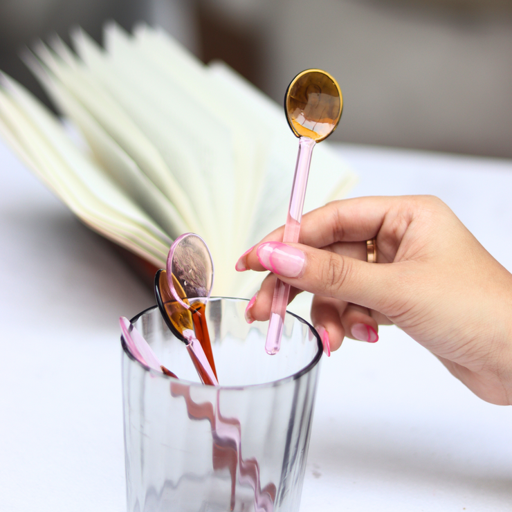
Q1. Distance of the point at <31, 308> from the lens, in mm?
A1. approximately 506 mm

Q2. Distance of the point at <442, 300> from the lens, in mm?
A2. approximately 367 mm

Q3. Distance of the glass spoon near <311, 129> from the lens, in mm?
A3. approximately 361 mm

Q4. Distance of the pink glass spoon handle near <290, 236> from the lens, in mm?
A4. approximately 364 mm

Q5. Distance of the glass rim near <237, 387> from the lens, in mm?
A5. approximately 281 mm

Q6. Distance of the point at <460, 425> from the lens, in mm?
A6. approximately 424 mm

